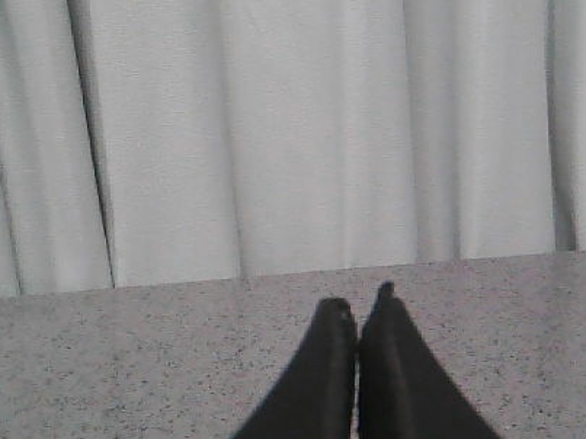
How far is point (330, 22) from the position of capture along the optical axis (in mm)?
567

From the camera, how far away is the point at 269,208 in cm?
63.8

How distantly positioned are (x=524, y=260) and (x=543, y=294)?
0.071 meters

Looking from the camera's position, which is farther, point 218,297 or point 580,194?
point 580,194

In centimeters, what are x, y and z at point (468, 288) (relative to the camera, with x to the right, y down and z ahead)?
(14.5, 5.7, 58.9)

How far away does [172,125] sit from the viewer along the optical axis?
0.575 metres

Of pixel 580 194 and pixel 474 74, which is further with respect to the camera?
pixel 580 194

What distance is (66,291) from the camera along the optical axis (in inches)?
24.34

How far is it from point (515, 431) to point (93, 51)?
400 mm

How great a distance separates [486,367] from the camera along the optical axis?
0.477 metres

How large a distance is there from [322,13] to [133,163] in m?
0.193

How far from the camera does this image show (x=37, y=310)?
23.18 inches

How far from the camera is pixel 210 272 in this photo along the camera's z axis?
24.64 inches

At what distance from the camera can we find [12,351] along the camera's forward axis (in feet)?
1.748

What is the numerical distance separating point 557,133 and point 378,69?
0.200 meters

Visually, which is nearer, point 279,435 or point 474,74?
point 279,435

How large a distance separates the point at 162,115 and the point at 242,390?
226 millimetres

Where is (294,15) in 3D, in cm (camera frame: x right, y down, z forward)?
(0.1, -16.8, 58.1)

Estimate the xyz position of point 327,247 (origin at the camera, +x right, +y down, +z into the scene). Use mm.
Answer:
(31, 25, 635)

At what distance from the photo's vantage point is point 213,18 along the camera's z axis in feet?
1.891

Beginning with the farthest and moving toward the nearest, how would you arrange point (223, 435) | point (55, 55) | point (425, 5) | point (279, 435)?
1. point (425, 5)
2. point (55, 55)
3. point (223, 435)
4. point (279, 435)

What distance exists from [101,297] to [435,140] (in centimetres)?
31.0

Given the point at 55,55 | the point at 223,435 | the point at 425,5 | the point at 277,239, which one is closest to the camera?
the point at 223,435
